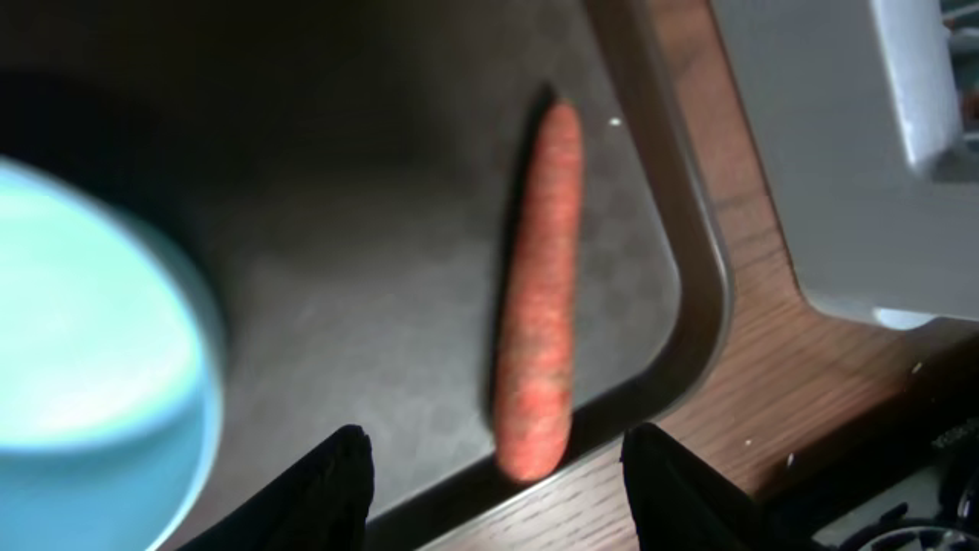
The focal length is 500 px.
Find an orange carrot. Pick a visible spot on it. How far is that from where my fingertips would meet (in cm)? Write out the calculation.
Where the fingertips would meet: at (487, 452), depth ≈ 9.5 cm
Orange carrot: at (531, 415), depth ≈ 16.5 cm
Ahead = object depth - fingertip depth = 16.5 - 9.5 = 7.0 cm
Right of the fingertips ≈ 1.4 cm
Down from the fingertips ≈ 1.2 cm
Distance = sqrt(ahead^2 + right^2 + down^2) = sqrt(7.0^2 + 1.4^2 + 1.2^2) = 7.2 cm
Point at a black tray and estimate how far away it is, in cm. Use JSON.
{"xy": [303, 129], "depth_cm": 15.9}
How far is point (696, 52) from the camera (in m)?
0.18
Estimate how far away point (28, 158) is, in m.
0.14
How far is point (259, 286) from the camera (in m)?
0.16
